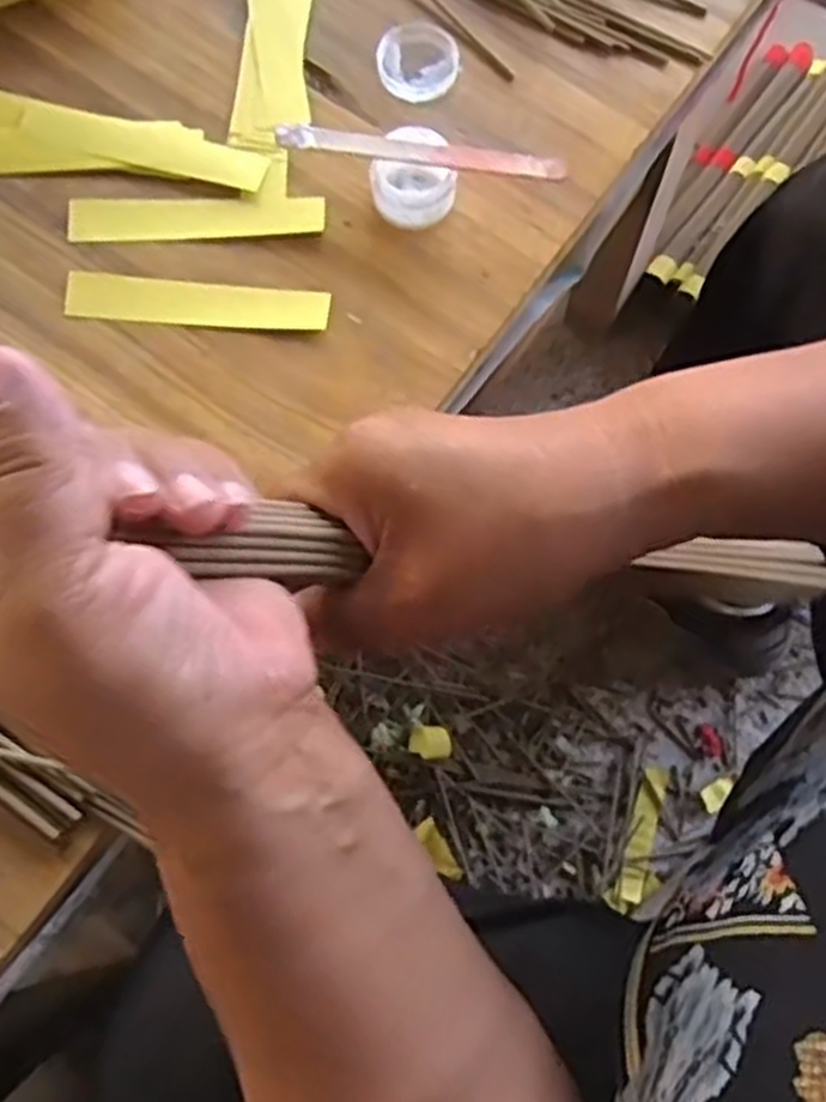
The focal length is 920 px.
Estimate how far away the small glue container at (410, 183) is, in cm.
40.5
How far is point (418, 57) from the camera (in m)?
0.428
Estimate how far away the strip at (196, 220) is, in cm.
40.8
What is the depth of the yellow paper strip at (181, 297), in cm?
39.9
